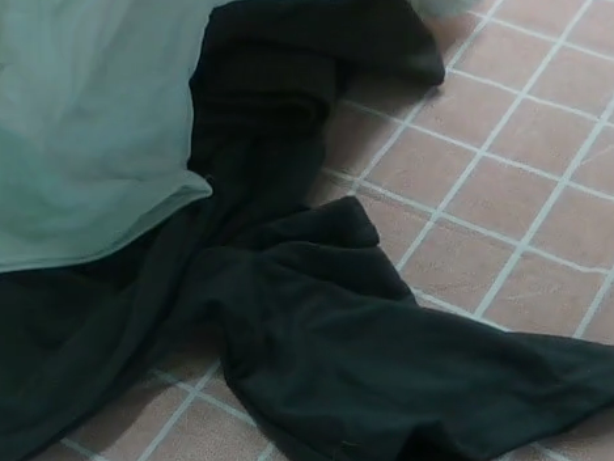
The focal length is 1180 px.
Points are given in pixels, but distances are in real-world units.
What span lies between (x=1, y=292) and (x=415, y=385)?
0.598ft

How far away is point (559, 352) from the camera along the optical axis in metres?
0.496

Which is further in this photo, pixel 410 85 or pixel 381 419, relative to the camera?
pixel 410 85

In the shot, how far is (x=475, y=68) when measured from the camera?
2.083 feet

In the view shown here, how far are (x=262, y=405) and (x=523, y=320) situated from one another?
4.75 inches

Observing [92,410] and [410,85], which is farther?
[410,85]

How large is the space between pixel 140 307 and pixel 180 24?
0.408 ft

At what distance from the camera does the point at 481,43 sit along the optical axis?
2.129ft

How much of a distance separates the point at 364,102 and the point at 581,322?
0.165 metres

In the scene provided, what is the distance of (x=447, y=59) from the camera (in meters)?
0.640

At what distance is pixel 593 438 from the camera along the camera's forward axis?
477mm

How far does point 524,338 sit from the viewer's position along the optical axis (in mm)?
503

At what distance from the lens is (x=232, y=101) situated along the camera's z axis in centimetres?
57.3

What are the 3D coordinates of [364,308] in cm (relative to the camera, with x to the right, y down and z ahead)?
(2.4, 3.3, 51.0)

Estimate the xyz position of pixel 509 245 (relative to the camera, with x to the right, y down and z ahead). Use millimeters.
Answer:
(89, 7, 548)

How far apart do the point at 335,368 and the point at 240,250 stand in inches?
2.77

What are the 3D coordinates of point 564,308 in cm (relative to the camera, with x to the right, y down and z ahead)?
(10.8, 3.4, 52.4)

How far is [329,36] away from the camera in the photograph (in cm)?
60.7

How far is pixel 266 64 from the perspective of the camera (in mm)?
585

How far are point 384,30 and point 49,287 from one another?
0.224 m
